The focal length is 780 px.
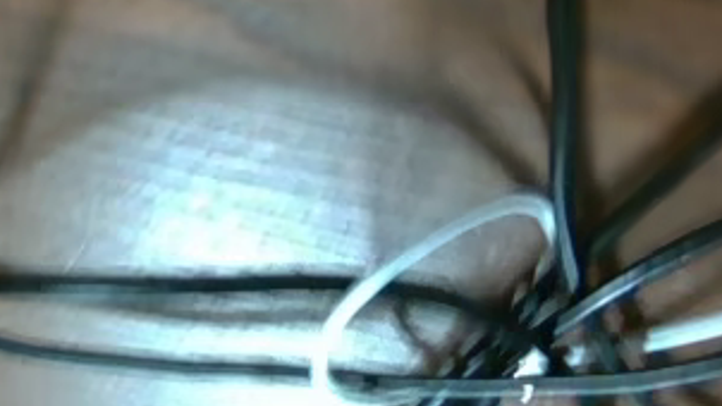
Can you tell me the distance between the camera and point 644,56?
149 mm

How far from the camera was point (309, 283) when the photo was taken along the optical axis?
174mm

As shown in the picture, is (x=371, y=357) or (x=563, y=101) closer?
(x=563, y=101)

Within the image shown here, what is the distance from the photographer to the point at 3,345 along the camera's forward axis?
0.623ft

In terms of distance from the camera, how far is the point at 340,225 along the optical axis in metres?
0.168

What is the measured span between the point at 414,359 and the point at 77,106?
94 mm

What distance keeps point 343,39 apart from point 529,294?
66 millimetres

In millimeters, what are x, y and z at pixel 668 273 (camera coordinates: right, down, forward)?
(61, 14, 164)

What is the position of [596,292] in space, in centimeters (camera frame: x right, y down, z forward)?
(4.7, 1.8, 16.3)

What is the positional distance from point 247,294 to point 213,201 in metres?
0.024

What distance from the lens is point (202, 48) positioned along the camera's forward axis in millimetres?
157

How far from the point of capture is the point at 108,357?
0.188m

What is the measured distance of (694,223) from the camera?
0.524ft

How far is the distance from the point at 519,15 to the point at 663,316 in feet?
0.227

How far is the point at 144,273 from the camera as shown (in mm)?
178

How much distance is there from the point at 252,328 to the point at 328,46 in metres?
0.068

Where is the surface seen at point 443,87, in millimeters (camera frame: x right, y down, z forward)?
(15, -23, 155)

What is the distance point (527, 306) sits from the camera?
16.8 centimetres

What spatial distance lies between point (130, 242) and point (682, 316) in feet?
0.393

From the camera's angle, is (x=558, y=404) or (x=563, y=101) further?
(x=558, y=404)
